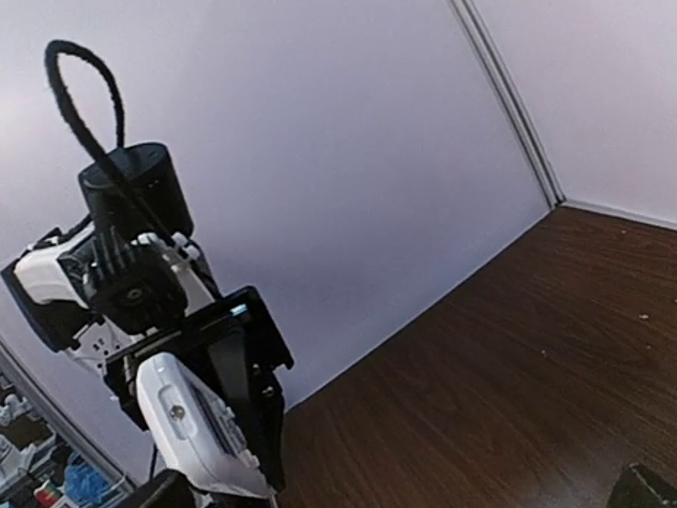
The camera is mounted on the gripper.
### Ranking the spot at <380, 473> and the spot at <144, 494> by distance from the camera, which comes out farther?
The spot at <380, 473>.

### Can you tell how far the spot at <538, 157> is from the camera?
0.897 metres.

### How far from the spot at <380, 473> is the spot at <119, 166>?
0.485 metres.

